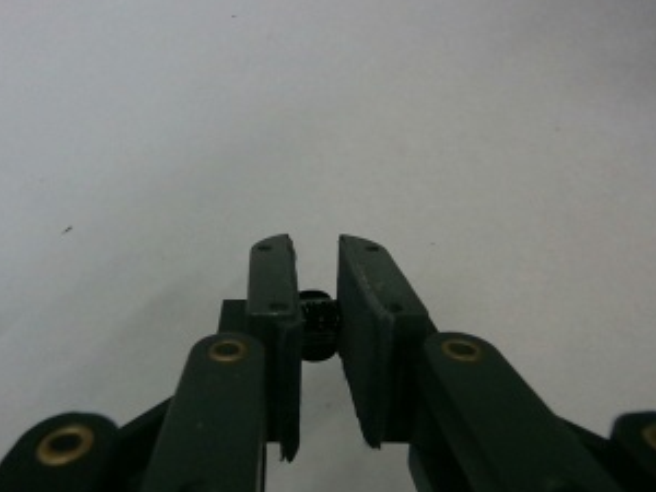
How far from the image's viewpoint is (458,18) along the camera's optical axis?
22.0 centimetres

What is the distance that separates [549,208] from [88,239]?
0.519 ft

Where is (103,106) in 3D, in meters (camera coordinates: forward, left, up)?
(0.177, 0.088, 0.055)

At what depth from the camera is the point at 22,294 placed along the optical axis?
5.47 inches

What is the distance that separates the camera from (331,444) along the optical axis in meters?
0.129

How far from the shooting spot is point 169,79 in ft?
0.612

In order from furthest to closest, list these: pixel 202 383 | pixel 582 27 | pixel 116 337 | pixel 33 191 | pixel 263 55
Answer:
pixel 582 27 → pixel 263 55 → pixel 33 191 → pixel 116 337 → pixel 202 383

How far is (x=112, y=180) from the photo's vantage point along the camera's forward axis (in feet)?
0.529

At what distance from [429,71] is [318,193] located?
3.09 inches

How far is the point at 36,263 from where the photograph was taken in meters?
0.144

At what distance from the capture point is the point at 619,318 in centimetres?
15.7

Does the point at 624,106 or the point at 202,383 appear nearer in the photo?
the point at 202,383

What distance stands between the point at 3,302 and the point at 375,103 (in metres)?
0.150

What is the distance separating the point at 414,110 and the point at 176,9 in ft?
0.382

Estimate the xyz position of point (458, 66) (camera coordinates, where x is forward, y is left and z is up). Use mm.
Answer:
(205, -54, 75)

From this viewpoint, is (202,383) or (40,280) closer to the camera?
(202,383)

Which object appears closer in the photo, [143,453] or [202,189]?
[143,453]

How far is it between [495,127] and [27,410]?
18.6cm

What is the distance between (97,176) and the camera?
0.531ft

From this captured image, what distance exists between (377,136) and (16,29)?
0.539ft

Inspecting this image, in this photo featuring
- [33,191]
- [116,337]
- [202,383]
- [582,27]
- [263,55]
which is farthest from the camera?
[582,27]

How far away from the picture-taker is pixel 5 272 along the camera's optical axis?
14.1 centimetres

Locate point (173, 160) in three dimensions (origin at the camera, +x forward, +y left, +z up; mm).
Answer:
(168, 56, 31)
